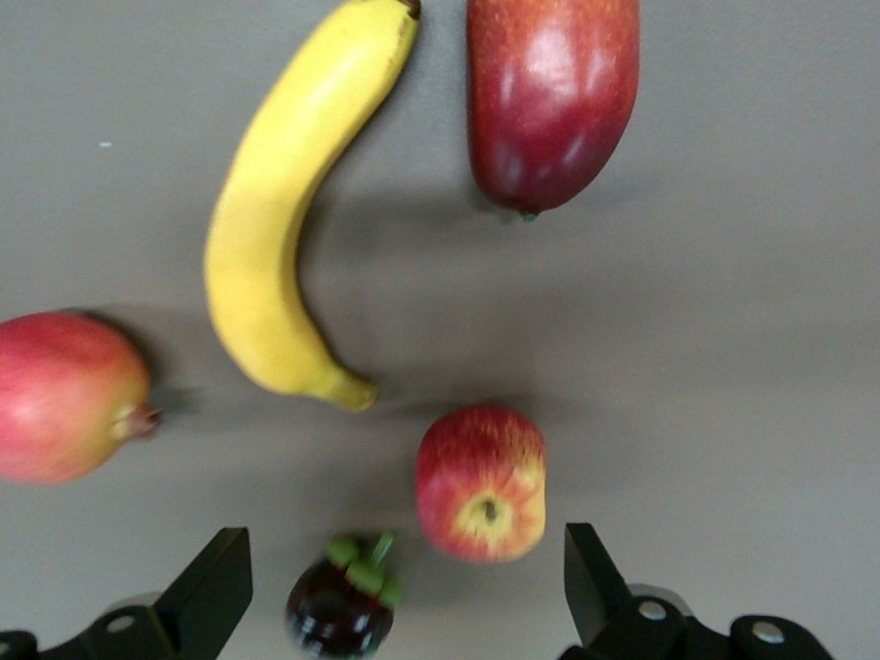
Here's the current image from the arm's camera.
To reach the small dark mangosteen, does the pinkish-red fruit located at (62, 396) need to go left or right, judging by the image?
Right
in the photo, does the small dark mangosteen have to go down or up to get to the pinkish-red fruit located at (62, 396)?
Up
